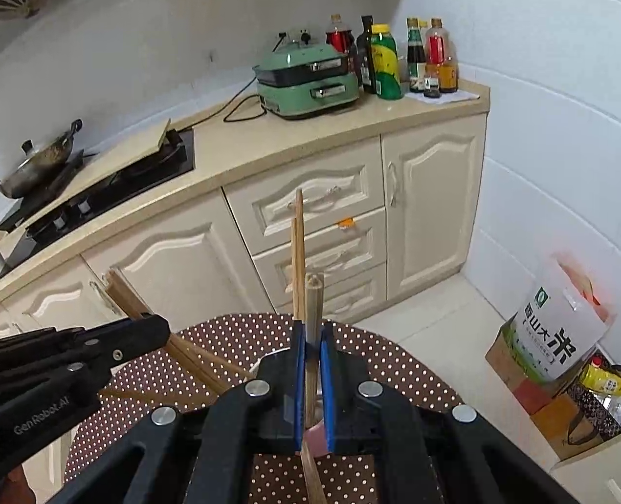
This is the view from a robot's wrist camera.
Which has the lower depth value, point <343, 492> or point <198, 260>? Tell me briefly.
Point <343, 492> is nearer.
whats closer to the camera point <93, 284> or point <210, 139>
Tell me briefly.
Should be point <93, 284>.
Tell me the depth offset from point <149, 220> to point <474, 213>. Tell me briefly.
Point <474, 213> sits 40.4 cm further back.
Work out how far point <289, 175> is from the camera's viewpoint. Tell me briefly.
The depth is 67.5 cm.
